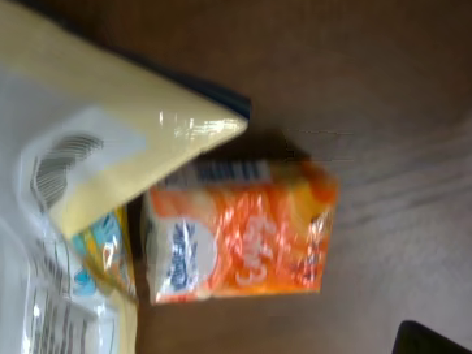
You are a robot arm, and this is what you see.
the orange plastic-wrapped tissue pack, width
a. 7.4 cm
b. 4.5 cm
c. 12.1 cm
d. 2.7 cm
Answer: a
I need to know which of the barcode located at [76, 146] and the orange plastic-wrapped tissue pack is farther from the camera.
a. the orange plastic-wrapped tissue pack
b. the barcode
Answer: a
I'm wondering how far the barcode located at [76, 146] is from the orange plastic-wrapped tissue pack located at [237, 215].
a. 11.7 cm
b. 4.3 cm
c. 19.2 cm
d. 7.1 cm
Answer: d
